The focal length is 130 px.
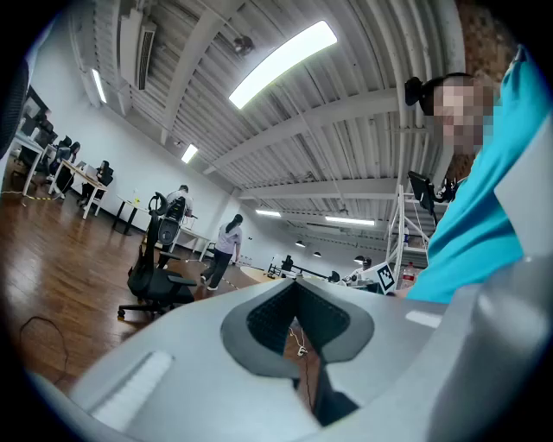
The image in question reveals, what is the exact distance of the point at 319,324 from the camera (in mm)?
73
